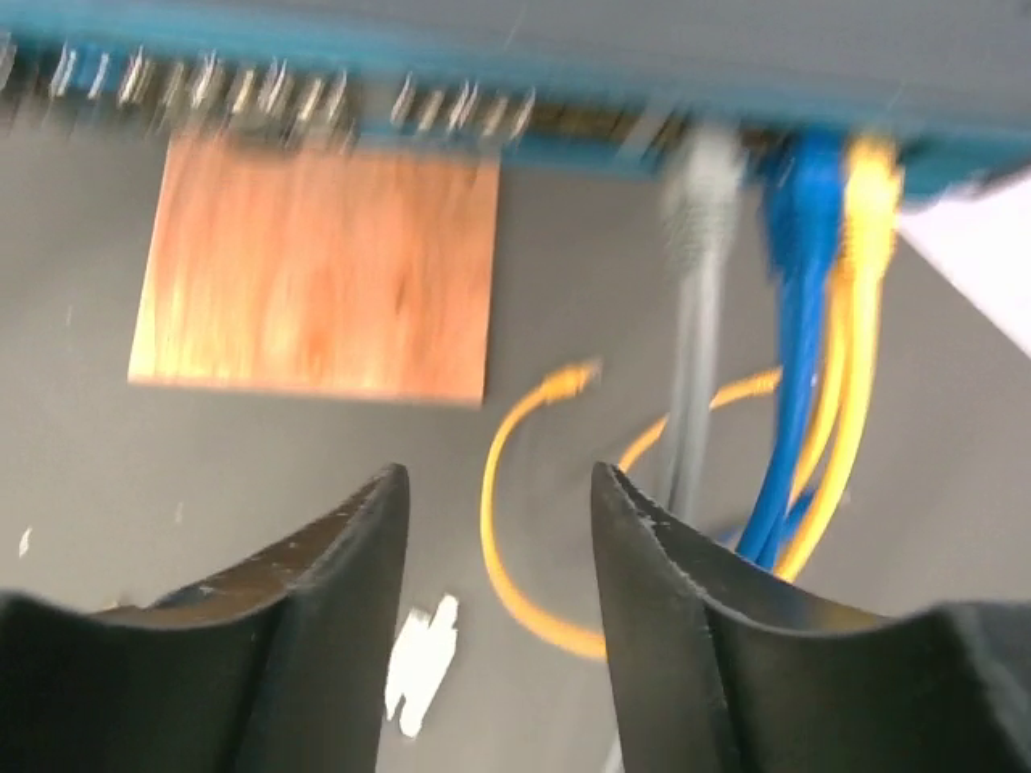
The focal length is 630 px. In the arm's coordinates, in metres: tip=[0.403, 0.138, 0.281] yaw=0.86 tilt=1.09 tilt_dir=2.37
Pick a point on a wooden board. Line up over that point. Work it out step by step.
Wooden board: at (313, 272)
Spot straight below the gripper: (454, 507)
Error right in the picture ≈ -0.096 m
Error up in the picture ≈ 0.150 m
Picture right, in the arm's axes = (cos(yaw), sin(yaw)) = (cos(0.86), sin(0.86)) = (0.652, 0.758)
Picture up, in the arm's axes = (-sin(yaw), cos(yaw)) = (-0.758, 0.652)
Move = error right × picture right + error up × picture up = -0.096 × (0.652, 0.758) + 0.150 × (-0.758, 0.652) = (-0.176, 0.025) m
New position = tip + move = (0.403, 0.138) + (-0.176, 0.025) = (0.227, 0.163) m
Length of the move = √((-0.176)² + 0.025²) = 0.178 m
Lined up before moving (within 0.02 m)? 0.178 ≥ 0.02, so no
